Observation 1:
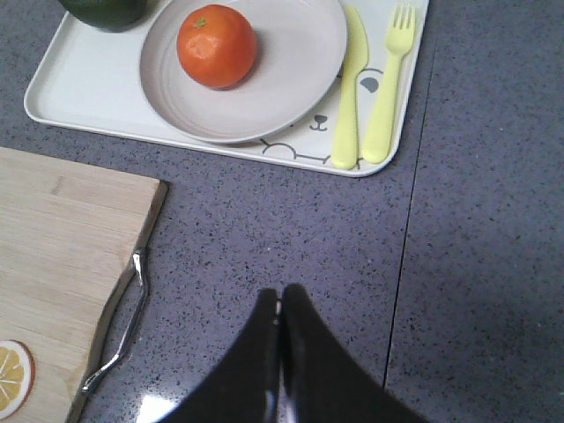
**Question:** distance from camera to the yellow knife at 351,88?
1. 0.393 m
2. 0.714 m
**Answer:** 1. 0.393 m

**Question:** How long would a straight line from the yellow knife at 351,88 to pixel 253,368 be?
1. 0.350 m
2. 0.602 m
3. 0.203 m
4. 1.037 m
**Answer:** 1. 0.350 m

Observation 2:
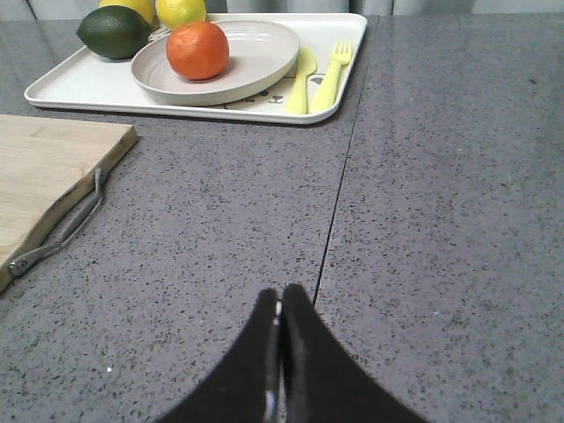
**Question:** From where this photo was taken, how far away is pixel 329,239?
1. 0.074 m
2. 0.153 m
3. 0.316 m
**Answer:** 3. 0.316 m

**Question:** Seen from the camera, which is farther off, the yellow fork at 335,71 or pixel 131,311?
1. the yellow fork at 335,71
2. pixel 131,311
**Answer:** 1. the yellow fork at 335,71

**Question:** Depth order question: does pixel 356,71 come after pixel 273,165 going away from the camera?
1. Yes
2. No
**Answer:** 1. Yes

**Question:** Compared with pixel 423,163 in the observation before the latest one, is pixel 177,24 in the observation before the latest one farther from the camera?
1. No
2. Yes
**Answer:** 2. Yes

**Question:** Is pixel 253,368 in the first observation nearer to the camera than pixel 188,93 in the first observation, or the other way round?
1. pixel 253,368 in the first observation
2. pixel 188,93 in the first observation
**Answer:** 1. pixel 253,368 in the first observation

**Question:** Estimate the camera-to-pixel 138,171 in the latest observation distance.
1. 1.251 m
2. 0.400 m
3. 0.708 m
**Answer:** 2. 0.400 m

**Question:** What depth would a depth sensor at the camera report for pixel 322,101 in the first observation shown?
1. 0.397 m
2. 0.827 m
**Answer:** 1. 0.397 m

